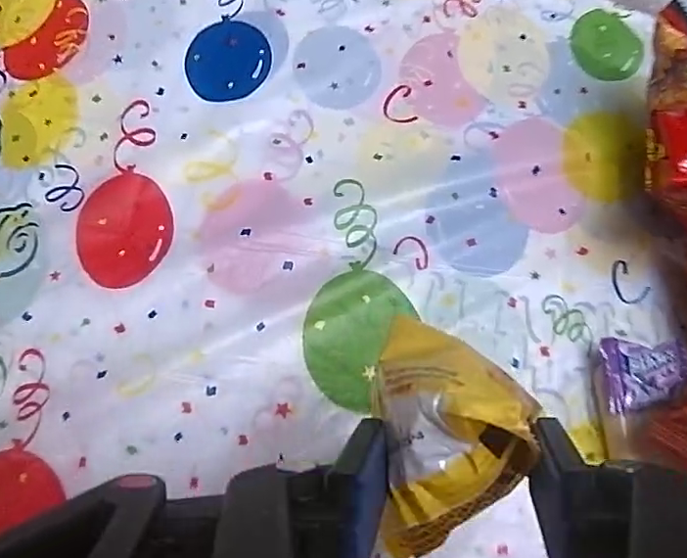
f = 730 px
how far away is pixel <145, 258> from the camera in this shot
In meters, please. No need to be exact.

0.27 meters

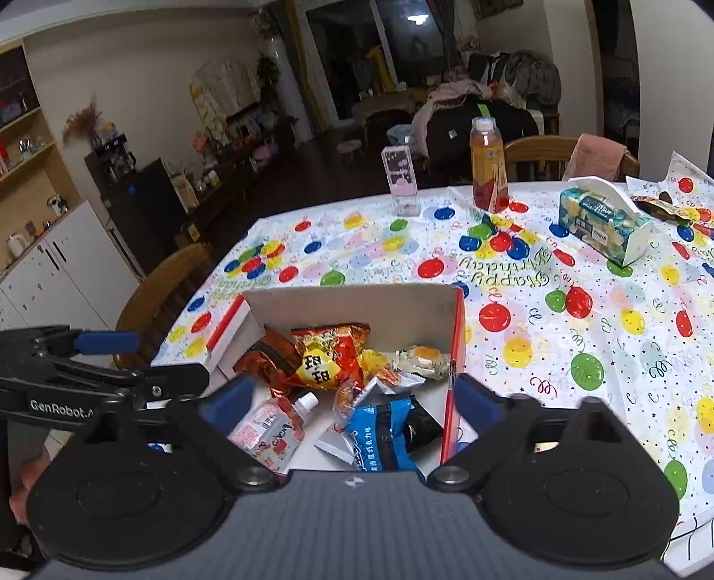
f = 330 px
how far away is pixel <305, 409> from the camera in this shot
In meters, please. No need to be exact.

0.35 meters

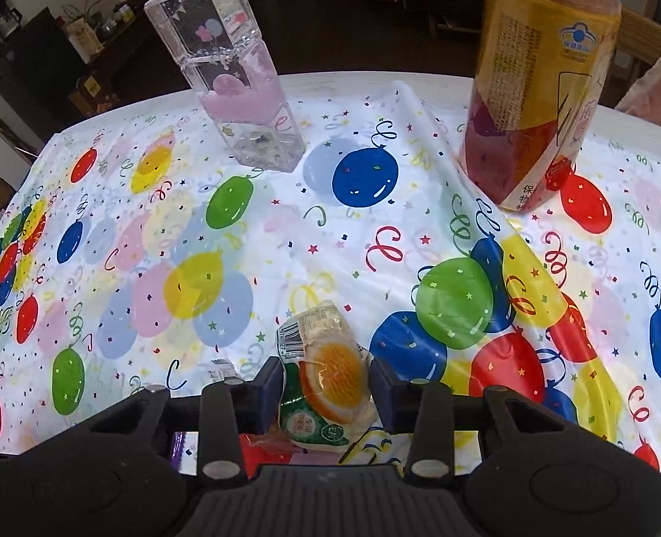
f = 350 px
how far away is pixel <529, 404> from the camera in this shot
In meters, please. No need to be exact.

0.07 meters

